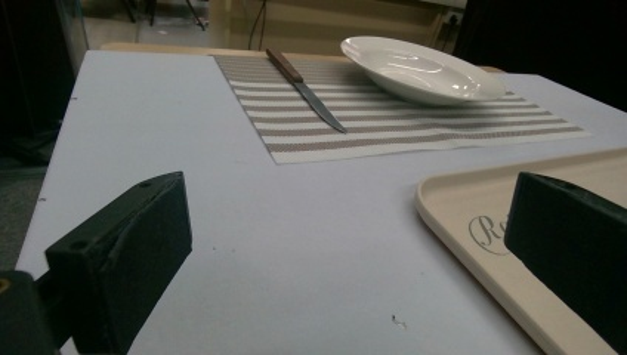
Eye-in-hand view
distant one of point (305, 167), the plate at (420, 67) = The plate at (420, 67)
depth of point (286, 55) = 50.0 centimeters
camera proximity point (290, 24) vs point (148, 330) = Point (148, 330)
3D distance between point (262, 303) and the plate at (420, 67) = 43.4 centimeters
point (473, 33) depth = 144.4 centimeters
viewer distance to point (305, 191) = 21.5 centimeters
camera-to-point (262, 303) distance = 14.5 centimeters
